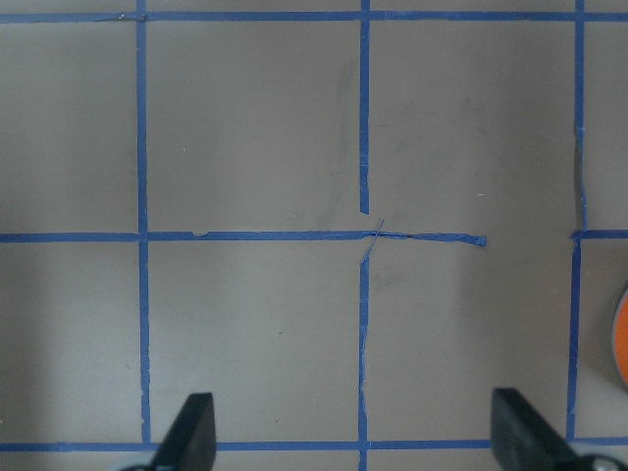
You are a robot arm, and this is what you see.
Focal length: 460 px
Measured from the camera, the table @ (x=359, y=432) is 0.513 m away.
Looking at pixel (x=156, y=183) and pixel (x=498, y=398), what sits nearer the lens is pixel (x=498, y=398).
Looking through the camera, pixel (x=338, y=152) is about 0.498 m away.
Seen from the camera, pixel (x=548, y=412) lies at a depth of 0.515 m.
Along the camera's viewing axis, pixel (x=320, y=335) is 0.507 m out.
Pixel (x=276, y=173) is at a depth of 0.498 m.
